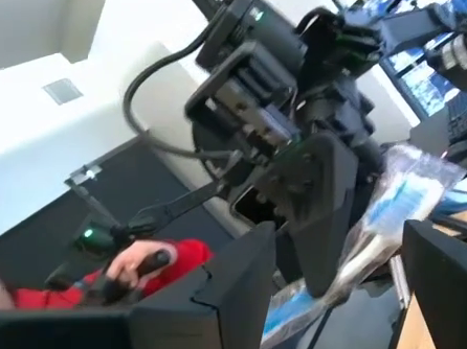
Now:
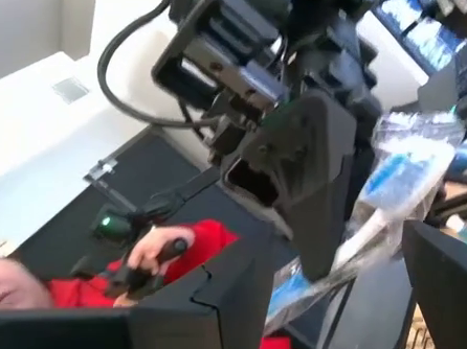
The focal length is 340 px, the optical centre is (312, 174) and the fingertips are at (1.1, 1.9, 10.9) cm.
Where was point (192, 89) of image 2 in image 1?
[215, 124]
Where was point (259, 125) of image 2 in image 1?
[271, 160]
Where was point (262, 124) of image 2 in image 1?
[275, 159]
